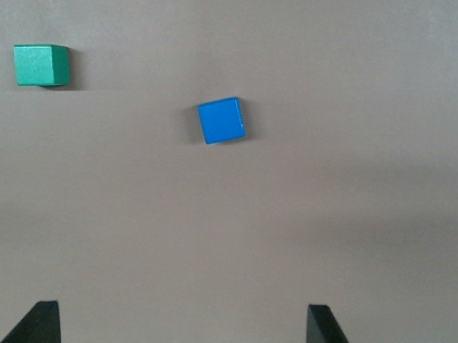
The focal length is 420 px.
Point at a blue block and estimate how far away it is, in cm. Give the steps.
Location: (221, 115)
Edges: (217, 100), (226, 140)
Size in pixels = √((226 − 217)² + (140 − 100)²) = 41 px
Actual size ≈ 5.1 cm
Distance = focal length × actual size / size in pixels = 420 × 5.1 / 41 = 52.2 cm
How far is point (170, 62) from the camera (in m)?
0.554
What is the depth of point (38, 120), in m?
0.576
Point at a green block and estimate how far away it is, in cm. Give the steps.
Location: (40, 63)
Edges: (41, 45), (41, 85)
Size in pixels = 85 − 45 = 40 px
Actual size ≈ 4.8 cm
Distance = focal length × actual size / size in pixels = 420 × 4.8 / 40 = 50.4 cm
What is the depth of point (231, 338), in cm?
62.9
